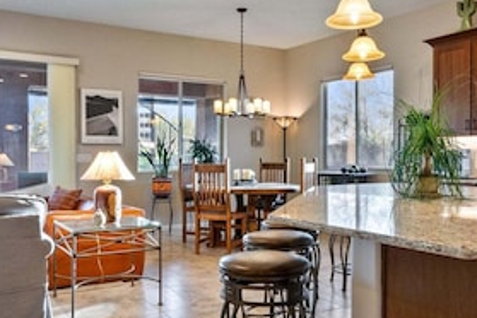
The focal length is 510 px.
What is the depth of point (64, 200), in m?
5.73
